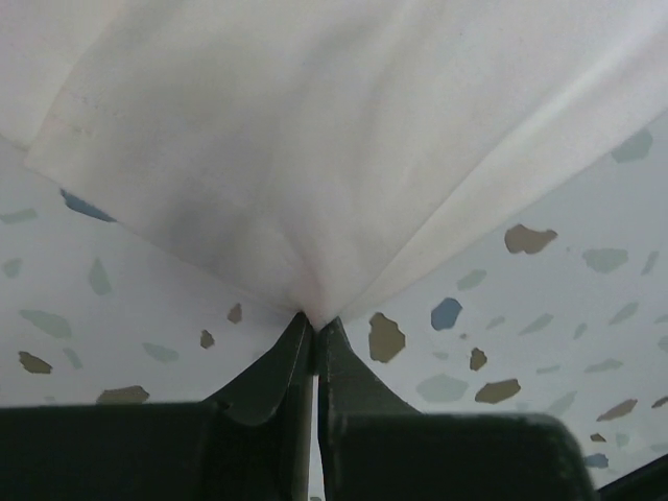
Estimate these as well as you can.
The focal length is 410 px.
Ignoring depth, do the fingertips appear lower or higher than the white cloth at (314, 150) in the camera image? lower
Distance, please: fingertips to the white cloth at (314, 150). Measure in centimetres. approx. 6.2 centimetres
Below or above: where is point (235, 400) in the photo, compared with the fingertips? below
